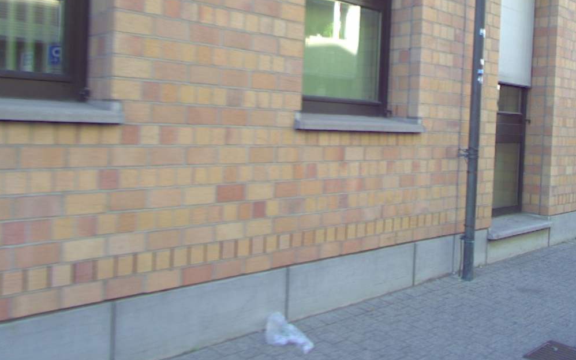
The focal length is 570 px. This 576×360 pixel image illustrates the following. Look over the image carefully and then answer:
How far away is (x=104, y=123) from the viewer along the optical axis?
322cm

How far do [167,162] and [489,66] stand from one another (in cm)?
396

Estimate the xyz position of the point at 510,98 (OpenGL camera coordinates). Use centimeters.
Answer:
(301, 106, -768)

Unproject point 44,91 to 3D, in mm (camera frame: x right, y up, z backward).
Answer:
(-1428, 502, -3345)

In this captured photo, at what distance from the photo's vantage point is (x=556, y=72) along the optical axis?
7276mm

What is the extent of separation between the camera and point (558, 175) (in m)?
7.49

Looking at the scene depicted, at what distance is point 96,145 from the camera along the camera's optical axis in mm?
3207

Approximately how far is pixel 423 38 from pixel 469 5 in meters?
0.86

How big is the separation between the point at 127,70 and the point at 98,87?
269mm

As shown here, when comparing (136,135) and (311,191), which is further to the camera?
(311,191)

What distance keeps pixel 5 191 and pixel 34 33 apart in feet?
3.19

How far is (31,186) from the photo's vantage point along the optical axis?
118 inches

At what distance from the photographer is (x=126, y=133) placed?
332cm

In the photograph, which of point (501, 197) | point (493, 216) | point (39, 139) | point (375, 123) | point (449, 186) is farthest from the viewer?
point (501, 197)

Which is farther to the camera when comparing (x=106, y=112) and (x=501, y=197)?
(x=501, y=197)

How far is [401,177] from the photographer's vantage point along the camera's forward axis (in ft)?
17.0

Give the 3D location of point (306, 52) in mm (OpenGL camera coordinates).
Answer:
(140, 915, -4192)

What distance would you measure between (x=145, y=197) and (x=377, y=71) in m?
2.94

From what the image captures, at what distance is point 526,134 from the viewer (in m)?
7.50

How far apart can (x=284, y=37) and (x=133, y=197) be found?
1557 millimetres

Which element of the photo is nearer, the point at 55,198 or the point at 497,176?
the point at 55,198

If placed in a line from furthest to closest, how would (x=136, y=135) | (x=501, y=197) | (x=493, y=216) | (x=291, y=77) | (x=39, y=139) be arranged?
(x=501, y=197) → (x=493, y=216) → (x=291, y=77) → (x=136, y=135) → (x=39, y=139)

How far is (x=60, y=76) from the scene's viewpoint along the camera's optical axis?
3386 millimetres
